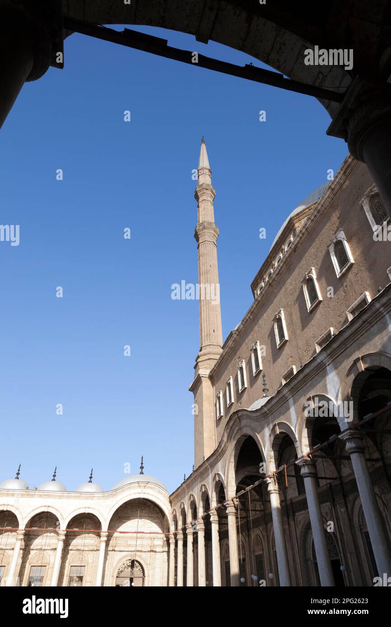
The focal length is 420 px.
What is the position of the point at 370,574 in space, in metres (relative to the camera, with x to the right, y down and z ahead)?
(5.28, 7.90, 12.59)

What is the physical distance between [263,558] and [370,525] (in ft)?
40.5

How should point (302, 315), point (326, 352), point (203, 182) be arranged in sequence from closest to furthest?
1. point (326, 352)
2. point (302, 315)
3. point (203, 182)

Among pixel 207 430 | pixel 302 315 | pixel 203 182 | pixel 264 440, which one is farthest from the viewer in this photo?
pixel 203 182

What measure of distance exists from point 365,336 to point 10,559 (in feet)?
88.9

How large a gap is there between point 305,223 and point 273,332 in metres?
5.17

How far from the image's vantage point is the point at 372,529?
8375 mm

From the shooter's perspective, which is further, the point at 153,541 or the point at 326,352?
the point at 153,541

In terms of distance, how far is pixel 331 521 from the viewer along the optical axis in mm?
14508

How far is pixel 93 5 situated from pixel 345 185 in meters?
11.2

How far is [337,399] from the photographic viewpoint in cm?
995

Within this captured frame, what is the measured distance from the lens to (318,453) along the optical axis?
15.7 m

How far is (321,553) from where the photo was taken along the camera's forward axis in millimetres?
10062

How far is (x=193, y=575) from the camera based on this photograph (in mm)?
21641

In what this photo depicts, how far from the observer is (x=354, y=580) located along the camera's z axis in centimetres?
1312

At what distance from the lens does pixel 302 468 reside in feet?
36.6

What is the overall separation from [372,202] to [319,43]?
8.33 metres

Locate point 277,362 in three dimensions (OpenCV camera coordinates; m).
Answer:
(3.60, 2.16, 18.23)

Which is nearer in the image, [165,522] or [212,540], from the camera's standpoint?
[212,540]

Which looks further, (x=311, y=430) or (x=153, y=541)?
(x=153, y=541)

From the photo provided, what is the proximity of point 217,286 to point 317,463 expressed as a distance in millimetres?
18132

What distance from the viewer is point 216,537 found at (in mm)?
17219
